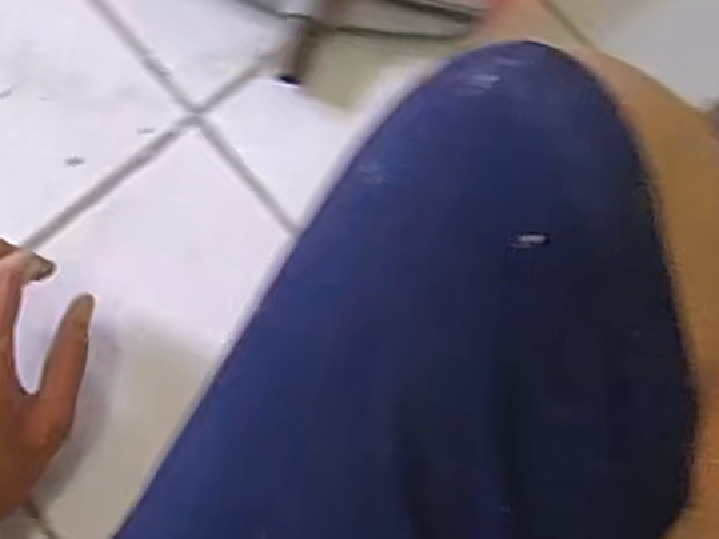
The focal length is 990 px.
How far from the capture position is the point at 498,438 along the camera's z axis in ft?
0.995

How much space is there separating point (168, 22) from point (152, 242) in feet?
0.450

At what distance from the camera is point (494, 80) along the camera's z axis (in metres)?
0.305

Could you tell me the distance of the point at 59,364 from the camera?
522 mm

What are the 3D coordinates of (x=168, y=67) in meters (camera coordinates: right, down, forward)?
(-0.117, -0.124, 0.591)

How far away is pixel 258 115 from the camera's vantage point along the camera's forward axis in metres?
0.588

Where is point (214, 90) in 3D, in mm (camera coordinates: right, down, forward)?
(-89, -109, 592)

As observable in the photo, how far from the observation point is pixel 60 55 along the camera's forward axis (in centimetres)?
58.8

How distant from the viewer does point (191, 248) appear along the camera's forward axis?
575mm

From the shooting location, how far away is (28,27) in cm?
58.8

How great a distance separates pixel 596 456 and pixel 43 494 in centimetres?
35.0

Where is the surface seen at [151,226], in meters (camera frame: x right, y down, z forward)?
(-0.124, -0.026, 0.578)

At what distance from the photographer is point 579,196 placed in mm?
287

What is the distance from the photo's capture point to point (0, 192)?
1.884 ft

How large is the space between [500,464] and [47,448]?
279mm
